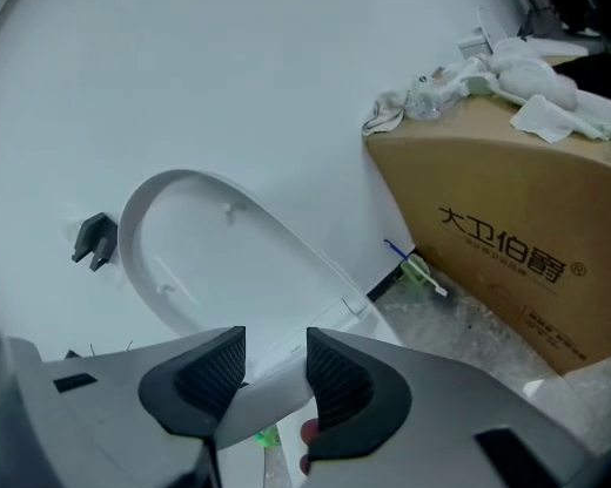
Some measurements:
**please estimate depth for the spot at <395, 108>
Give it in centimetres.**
41.2

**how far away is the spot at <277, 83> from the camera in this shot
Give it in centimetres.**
35.5

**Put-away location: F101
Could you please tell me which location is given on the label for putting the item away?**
The put-away location given is F101.

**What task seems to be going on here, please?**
The gripper seems to be raising or lowering a white toilet lid or seat.

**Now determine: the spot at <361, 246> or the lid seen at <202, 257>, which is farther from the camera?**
spot at <361, 246>

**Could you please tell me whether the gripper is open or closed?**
The gripper is slightly open, with a narrow gap between its two jaws.

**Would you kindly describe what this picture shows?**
A gripper with black ridged pads is in front of what looks like a raised white toilet lid against a pale wall, with a brown cardboard box bearing Chinese writing to the right and crumpled white items on top of it.

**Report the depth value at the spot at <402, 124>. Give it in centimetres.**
39.5

